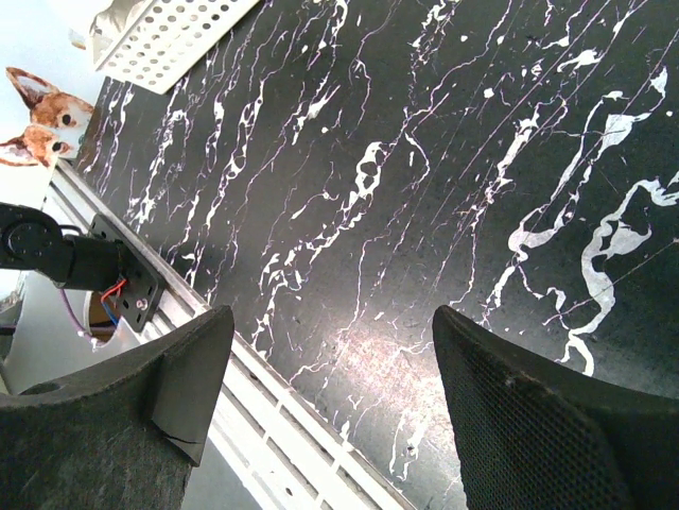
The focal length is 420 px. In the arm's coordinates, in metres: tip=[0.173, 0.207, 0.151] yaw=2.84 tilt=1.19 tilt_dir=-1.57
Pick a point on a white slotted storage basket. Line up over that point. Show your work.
White slotted storage basket: pixel (173, 32)
Where the gripper would land: (467, 331)
Offset right in the picture ≈ -0.273 m
Offset up in the picture ≈ 0.315 m
Picture right, in the arm's axes = (cos(yaw), sin(yaw)) = (cos(2.84), sin(2.84)) = (-0.955, 0.297)
Picture up, in the arm's axes = (-sin(yaw), cos(yaw)) = (-0.297, -0.955)
Move = offset right · picture right + offset up · picture up = -0.273 · (-0.955, 0.297) + 0.315 · (-0.297, -0.955) = (0.167, -0.382) m
Goal = tip + move = (0.173, 0.207) + (0.167, -0.382) = (0.340, -0.175) m
Distance to move = √(0.167² + (-0.382)²) = 0.417 m
Lined up before the move (within 0.02 m)? 0.417 ≥ 0.02, so no
